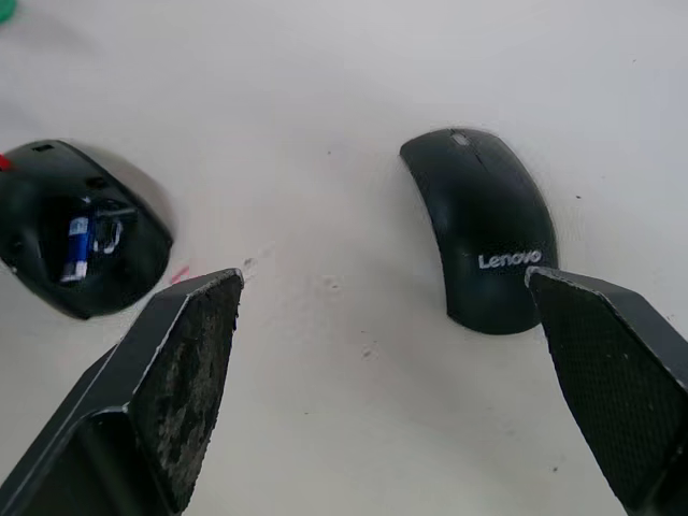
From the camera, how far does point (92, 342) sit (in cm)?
18.7

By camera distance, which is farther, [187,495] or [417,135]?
[417,135]

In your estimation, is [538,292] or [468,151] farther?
[468,151]

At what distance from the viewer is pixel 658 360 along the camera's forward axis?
0.059 metres

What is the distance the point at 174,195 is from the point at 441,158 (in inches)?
5.39

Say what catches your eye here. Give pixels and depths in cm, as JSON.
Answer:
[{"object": "mouse cover", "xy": [484, 231], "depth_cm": 17.6}, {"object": "battery", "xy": [77, 244], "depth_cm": 17.9}]

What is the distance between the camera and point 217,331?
8.2 cm

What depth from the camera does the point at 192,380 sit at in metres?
0.069

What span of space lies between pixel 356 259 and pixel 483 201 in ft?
0.206

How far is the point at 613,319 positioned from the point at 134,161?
0.760 feet

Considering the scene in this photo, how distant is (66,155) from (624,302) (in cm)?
22.8

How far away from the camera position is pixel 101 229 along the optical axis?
181mm

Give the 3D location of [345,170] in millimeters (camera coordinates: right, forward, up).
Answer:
(2, 220, 44)

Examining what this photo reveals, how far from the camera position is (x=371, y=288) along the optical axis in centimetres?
19.2

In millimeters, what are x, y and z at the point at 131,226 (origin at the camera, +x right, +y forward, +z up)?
(-94, 184, 13)

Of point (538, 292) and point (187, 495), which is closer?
point (187, 495)

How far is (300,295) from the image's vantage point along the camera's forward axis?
0.189 m

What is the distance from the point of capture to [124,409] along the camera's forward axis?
0.054m
